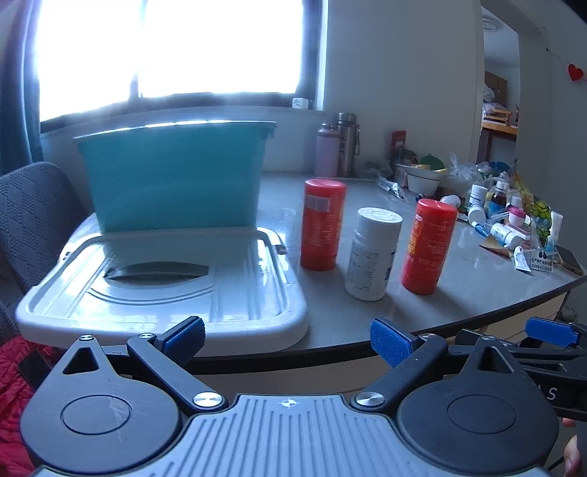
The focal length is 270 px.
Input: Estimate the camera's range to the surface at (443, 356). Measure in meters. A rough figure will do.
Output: The camera is 0.08 meters from the surface at (443, 356).
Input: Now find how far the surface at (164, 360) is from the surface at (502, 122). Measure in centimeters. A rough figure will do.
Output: Close to 415 centimeters.
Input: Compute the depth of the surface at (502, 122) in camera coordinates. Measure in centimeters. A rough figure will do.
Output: Looks like 252 centimeters.
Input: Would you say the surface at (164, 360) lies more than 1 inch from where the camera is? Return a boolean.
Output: True
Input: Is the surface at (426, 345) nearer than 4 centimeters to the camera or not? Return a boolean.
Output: False
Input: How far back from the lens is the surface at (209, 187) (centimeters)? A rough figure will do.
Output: Looks like 37 centimeters.
